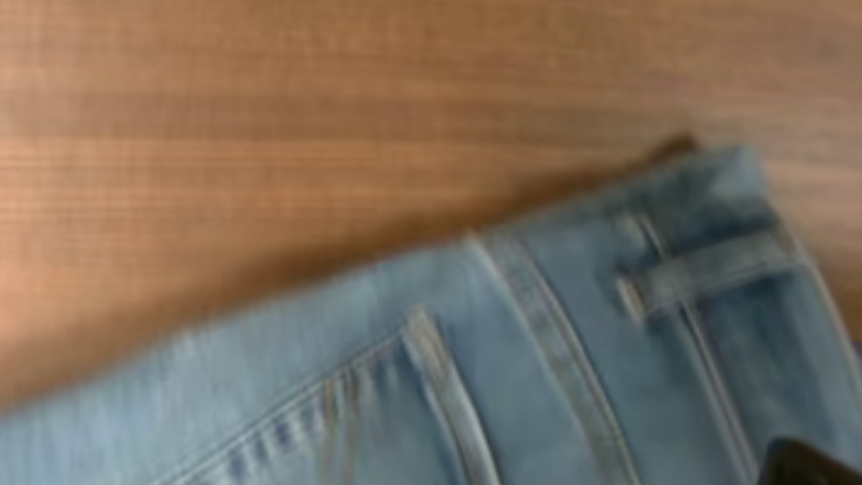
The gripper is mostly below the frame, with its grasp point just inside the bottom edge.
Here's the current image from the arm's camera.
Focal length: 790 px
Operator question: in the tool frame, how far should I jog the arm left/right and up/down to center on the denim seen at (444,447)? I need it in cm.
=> The gripper should go 2.2 cm right and 11.1 cm down.
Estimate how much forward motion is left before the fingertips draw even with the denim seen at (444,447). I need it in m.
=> 0.121 m ahead.
